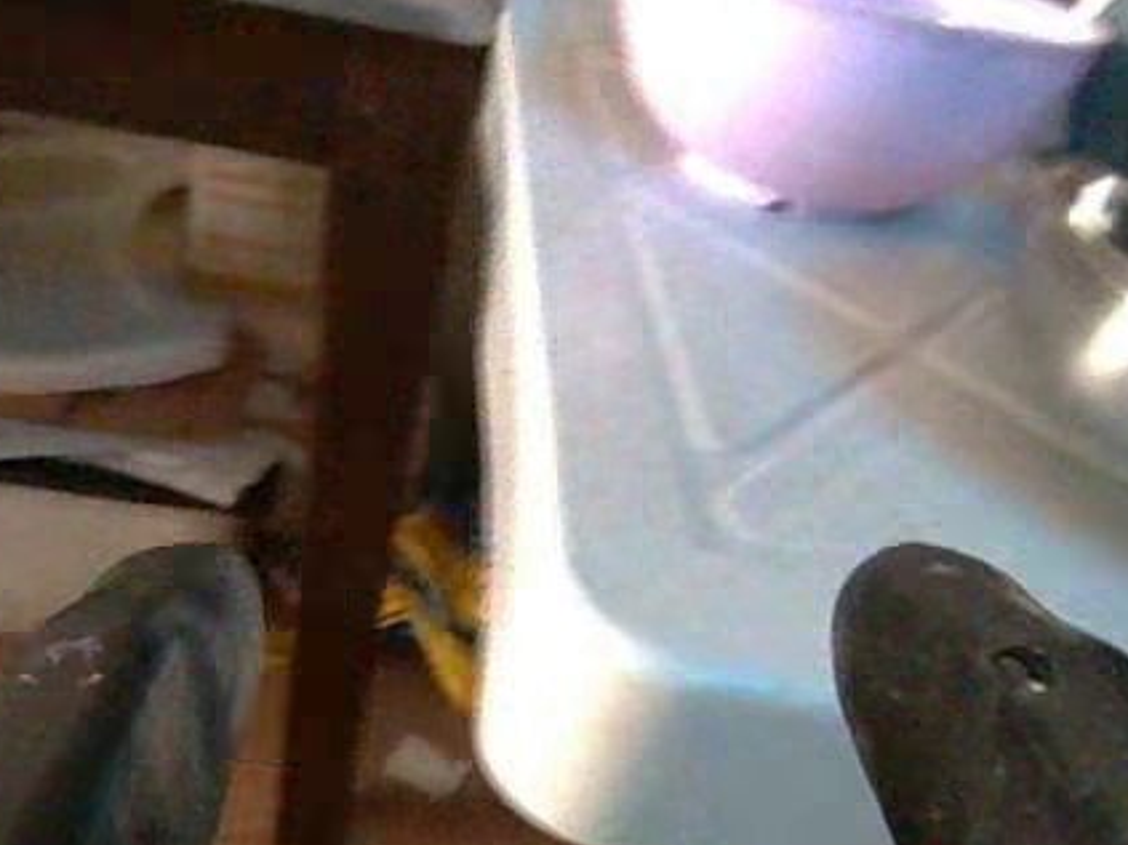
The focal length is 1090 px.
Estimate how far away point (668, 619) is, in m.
0.167
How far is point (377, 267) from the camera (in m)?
0.566
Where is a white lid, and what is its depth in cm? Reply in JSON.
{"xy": [20, 291], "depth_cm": 93.9}
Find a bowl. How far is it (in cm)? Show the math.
Position in the image: (830, 78)
Edges: (621, 30), (1040, 123)
Size in the image = sqrt((1040 - 621)**2 + (123 - 30)**2) = 429 px
Actual size ~ 12.0 cm
Depth = focal length * actual size / size in the image = 1090 * 12.0 / 429 = 30.5 cm
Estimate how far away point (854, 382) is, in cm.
24.3
